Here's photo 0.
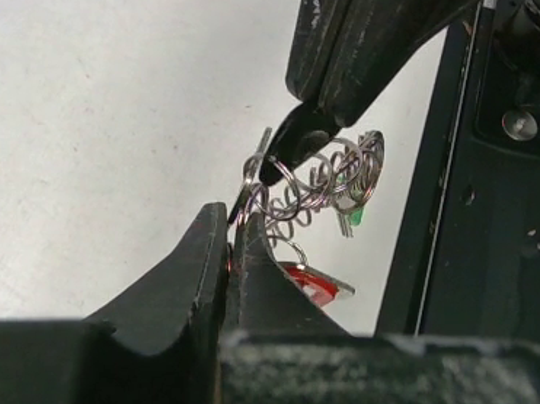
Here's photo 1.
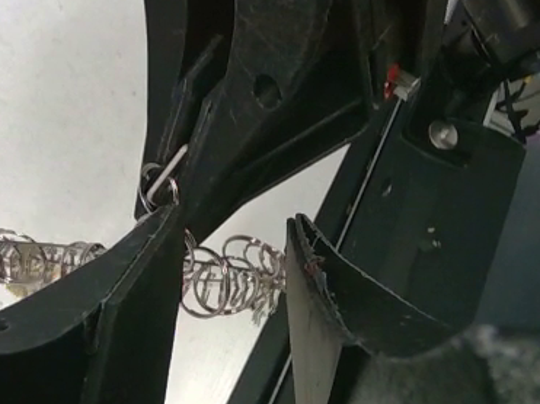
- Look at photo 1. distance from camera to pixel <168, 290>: 127 mm
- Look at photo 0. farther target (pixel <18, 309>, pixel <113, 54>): pixel <113, 54>
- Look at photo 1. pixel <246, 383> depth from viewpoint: 461 mm
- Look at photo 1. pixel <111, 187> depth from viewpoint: 469 mm
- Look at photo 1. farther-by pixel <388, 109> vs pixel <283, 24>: 441 mm
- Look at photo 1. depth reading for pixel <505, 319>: 527 mm
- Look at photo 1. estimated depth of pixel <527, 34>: 444 mm
